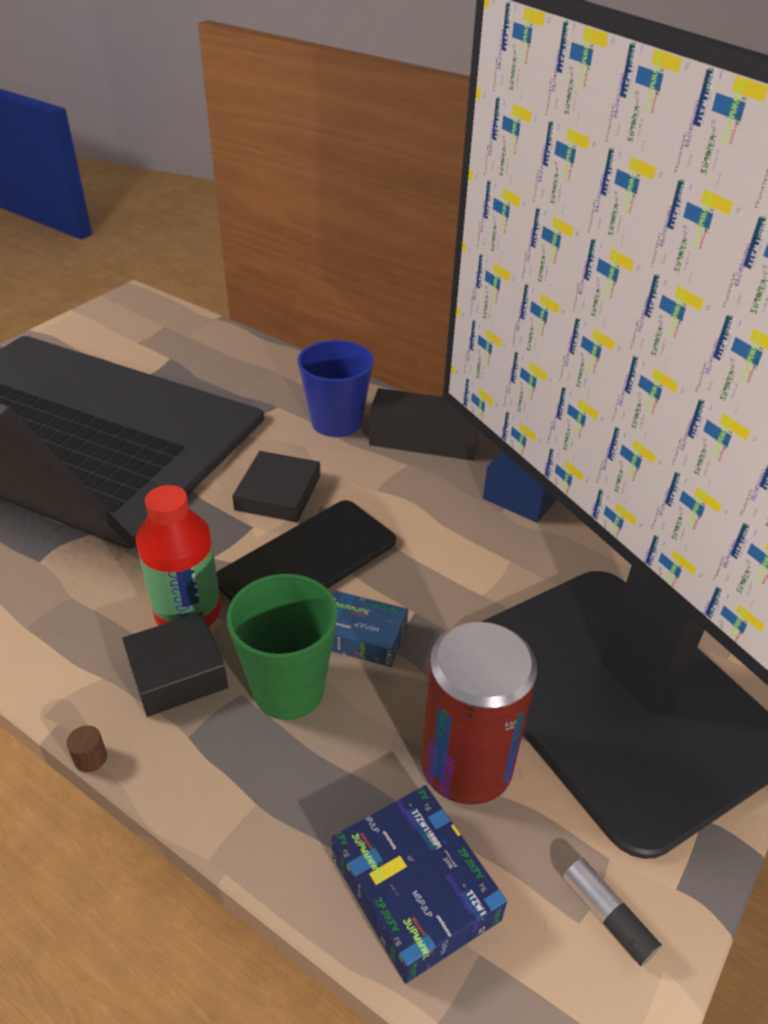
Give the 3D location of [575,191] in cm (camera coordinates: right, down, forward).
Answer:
(11.4, -19.1, 50.1)

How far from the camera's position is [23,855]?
46.59 inches

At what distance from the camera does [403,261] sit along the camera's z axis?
108.6 centimetres

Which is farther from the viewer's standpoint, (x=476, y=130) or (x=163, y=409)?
(x=163, y=409)

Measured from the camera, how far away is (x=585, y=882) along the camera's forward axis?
52.3 centimetres

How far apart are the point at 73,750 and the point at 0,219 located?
2.683 metres

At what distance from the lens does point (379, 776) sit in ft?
1.945

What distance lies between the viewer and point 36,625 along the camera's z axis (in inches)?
27.06

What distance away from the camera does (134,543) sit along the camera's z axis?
0.753 m

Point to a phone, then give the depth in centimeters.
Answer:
(314,549), 74.9 centimeters

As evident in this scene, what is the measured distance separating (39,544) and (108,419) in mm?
178

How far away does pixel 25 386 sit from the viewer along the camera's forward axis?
0.922 metres

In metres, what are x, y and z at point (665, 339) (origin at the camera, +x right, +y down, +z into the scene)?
(0.160, -0.098, 0.479)

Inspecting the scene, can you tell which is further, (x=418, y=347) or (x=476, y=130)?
(x=418, y=347)

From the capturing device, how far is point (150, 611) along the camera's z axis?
70.1 centimetres

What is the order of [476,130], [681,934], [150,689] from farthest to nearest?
[150,689]
[476,130]
[681,934]

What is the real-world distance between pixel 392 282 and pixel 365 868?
0.797m

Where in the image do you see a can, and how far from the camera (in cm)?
(476, 711), 50.2 cm

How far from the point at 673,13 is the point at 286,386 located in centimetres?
198.0
